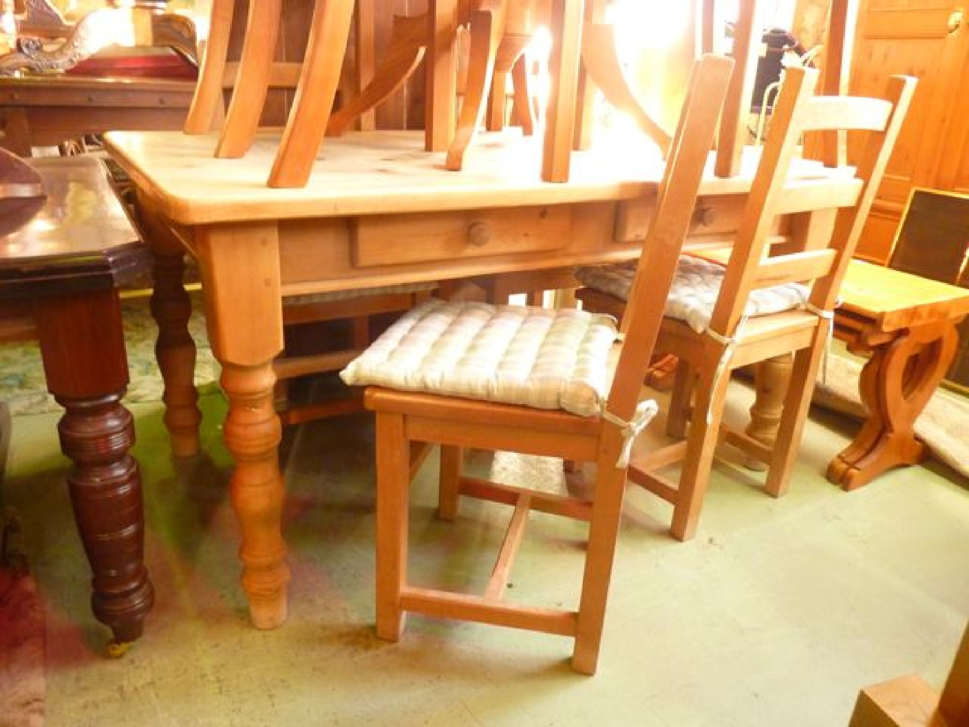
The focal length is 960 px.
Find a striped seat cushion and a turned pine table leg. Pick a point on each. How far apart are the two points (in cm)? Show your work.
Striped seat cushion: at (493, 356), depth ≈ 161.3 cm
Turned pine table leg: at (251, 400), depth ≈ 159.2 cm
Gap across the image ≈ 41.0 cm
Depth gap = 161.3 − 159.2 = 2.1 cm
Straight-line distance = √(gap across the image² + depth gap²) = √(41.0² + 2.1²) = 41.1 cm
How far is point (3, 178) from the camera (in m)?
1.59
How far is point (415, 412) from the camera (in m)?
1.55
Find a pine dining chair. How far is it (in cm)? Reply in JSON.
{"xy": [526, 409], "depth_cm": 152.8}
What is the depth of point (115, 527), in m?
1.57
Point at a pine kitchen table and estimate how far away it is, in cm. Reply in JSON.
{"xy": [353, 247], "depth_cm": 157.6}
